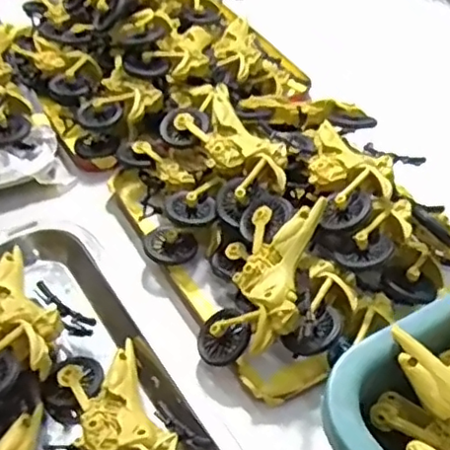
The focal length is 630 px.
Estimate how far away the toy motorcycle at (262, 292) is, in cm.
40.0
